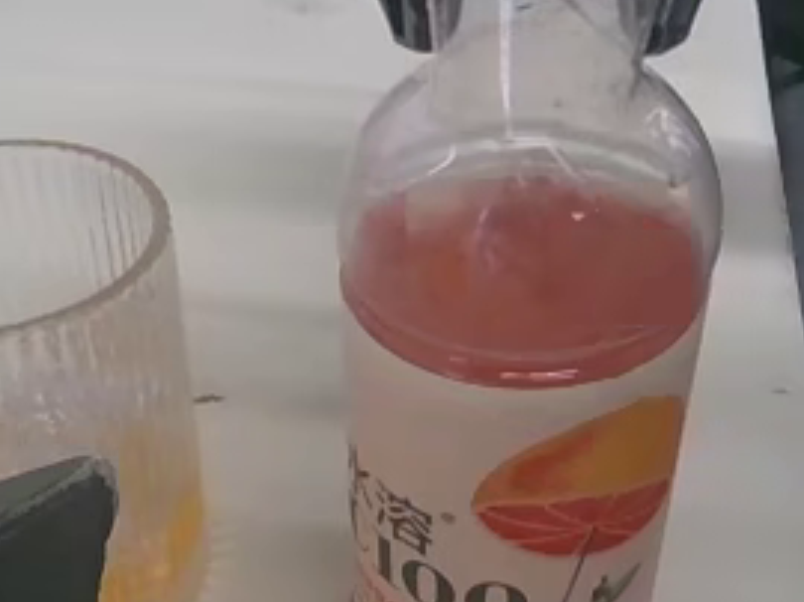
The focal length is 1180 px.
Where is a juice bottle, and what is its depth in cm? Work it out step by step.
Pixel: (534, 201)
Edges: (347, 210), (719, 216)
Span in the image = sqrt((719 - 347)^2 + (216 - 210)^2) = 372 px
Physical span ≈ 5.7 cm
Depth = focal length * physical span / span in the image = 1180 * 5.7 / 372 = 18.1 cm
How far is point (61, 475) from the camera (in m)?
0.092
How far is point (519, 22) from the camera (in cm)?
16.1
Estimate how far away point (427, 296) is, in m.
0.177
